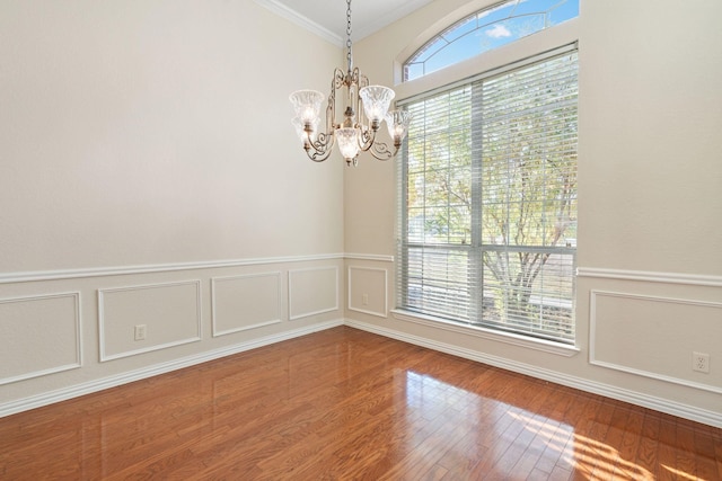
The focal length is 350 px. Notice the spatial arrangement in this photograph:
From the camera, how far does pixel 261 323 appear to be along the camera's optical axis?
12.0 ft

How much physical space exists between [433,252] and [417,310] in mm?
676

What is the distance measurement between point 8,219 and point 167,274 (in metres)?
1.06

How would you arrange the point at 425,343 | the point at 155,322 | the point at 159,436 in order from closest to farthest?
1. the point at 159,436
2. the point at 155,322
3. the point at 425,343

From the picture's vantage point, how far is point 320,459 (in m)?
1.88

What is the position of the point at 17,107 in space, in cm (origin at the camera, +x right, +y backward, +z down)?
(-228, -231, -89)

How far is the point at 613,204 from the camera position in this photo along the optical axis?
2484 mm

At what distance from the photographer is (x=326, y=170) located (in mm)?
4238

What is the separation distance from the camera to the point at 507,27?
10.1ft

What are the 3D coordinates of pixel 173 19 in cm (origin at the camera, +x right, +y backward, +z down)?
(-160, -296, -188)

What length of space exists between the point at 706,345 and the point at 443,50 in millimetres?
3236

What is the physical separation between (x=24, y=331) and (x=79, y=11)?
230 cm

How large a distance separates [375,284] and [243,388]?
1901 mm

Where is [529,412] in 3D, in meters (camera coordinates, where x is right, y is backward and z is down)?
(1.13, -2.33, 1.16)

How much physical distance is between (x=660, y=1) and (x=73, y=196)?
4.25 meters

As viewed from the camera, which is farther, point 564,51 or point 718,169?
point 564,51

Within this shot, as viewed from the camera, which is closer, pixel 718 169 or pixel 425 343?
pixel 718 169

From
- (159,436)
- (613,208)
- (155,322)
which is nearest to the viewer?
(159,436)

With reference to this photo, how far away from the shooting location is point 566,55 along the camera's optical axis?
271cm

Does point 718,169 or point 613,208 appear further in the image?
point 613,208

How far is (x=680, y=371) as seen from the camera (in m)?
2.26

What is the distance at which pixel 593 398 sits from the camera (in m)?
2.52

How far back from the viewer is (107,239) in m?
2.69
